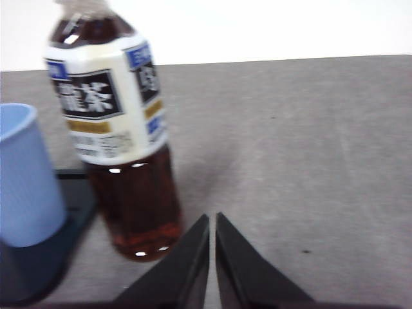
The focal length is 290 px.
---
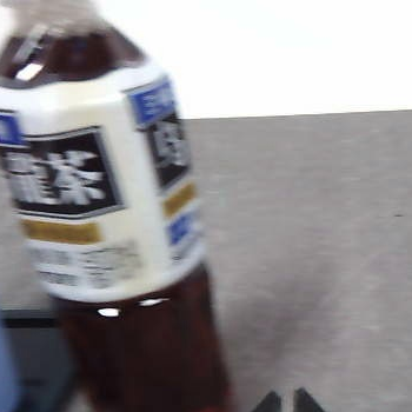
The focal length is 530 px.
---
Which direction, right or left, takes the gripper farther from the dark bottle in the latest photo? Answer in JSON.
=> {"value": "right"}
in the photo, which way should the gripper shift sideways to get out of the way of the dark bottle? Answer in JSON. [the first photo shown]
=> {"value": "right"}
